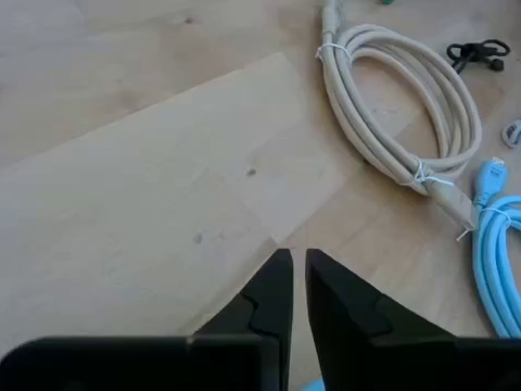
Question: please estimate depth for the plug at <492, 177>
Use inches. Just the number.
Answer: 10.2

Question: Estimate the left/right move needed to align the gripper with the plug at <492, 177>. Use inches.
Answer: right by 6.2

